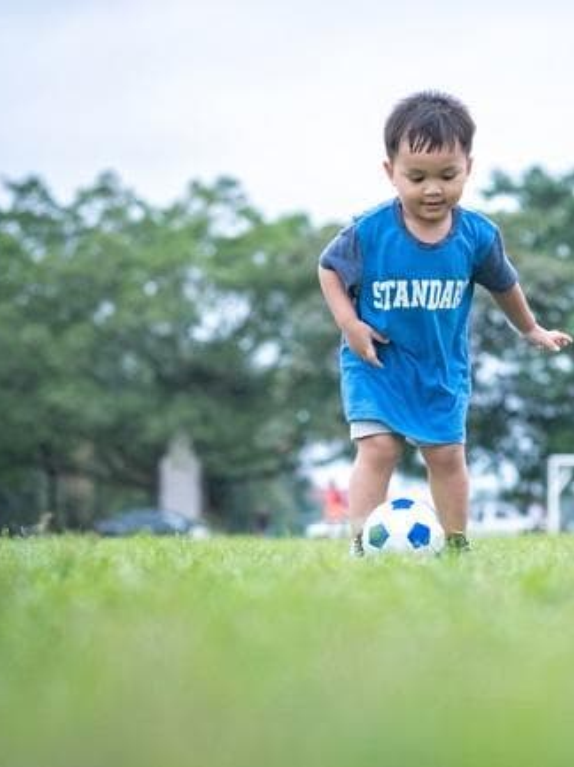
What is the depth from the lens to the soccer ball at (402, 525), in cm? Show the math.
Opposite edges: (362, 533), (443, 533)
Actual size across the view ≈ 29.1 cm
Size in pixels = 443 − 362 = 81 px
Focal length ≈ 1260 px
Distance from the camera = focal length × actual size / size in pixels = 1260 × 29.1 / 81 = 452.7 cm
